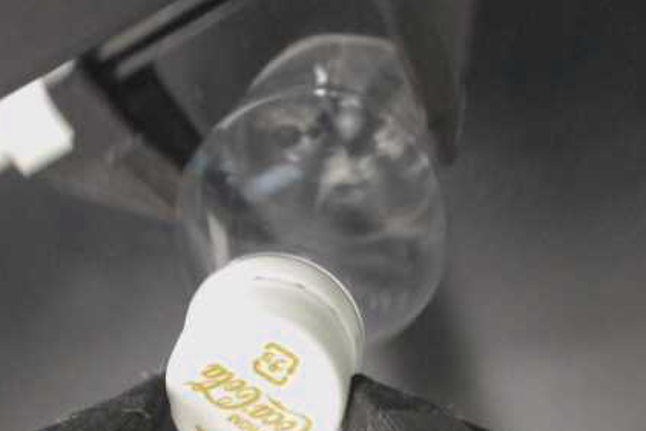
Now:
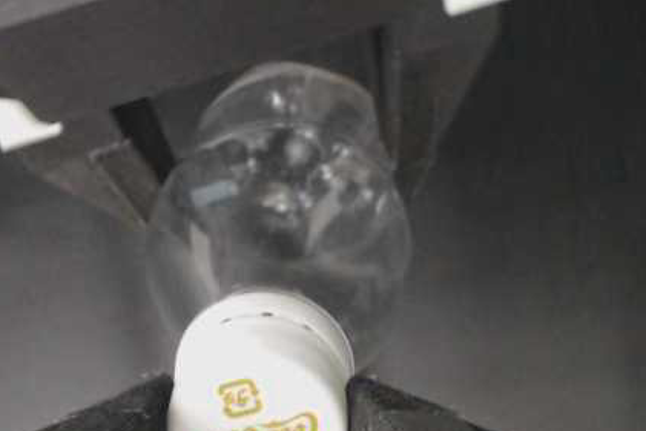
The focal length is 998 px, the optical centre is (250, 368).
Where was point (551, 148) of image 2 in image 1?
[593, 41]
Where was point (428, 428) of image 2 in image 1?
on the gripper
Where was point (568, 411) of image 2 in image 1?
out of view
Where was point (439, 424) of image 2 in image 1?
on the gripper
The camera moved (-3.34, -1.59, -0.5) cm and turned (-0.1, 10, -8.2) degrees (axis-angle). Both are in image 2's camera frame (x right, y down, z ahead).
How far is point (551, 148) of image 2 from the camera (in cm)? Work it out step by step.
In image 1: (593, 41)
Lens distortion: small
Without the rotation = (593, 41) rotated by (0.1, -10, 8.2) degrees = (449, 92)
Disparity in x = 449 − 551 = -102 px
Pixels from centre = 449 − 250 = 199 px
Depth = (focal length × move right − pixels from centre × move ahead) / disparity = (998 × (-3.34) − 199 × (-0.5)) / (-102) = (-3333.32 − (-99.5)) / (-102) = -3233.82 / (-102) = 31.7 cm
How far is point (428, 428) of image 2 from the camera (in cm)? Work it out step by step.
In image 1: it moves with the camera, so can't triangulate
Depth ≈ 12.1 cm
